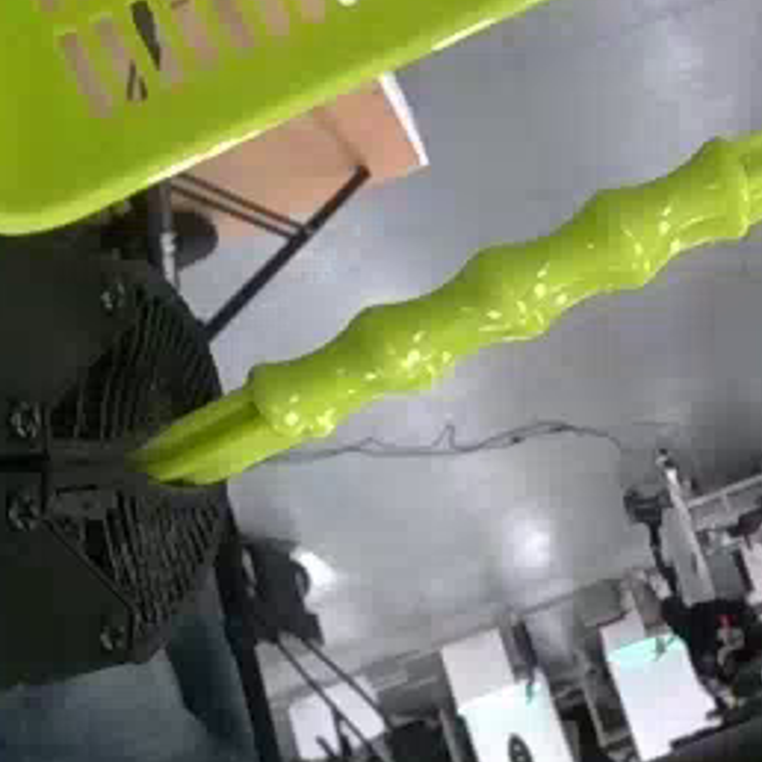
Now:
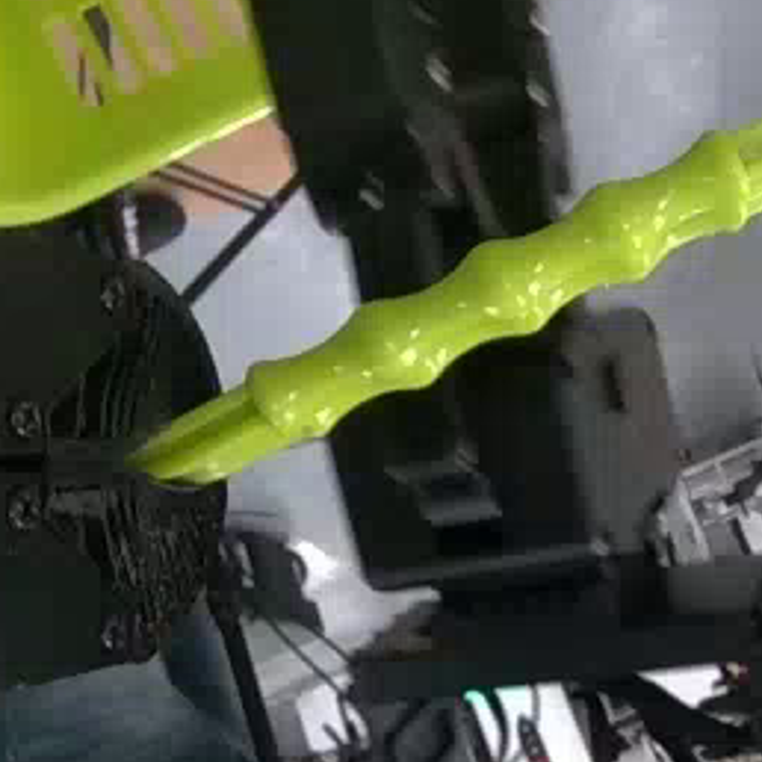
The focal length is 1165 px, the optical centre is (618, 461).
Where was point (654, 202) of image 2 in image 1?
moved
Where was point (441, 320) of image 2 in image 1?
moved
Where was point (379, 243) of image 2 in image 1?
moved
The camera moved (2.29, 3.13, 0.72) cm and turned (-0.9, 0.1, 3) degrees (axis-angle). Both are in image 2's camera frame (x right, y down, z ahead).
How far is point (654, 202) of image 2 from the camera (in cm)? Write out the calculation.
In image 1: it moved, so can't triangulate
Depth ≈ 16.0 cm
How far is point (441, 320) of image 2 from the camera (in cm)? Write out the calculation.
In image 1: it moved, so can't triangulate
Depth ≈ 17.1 cm
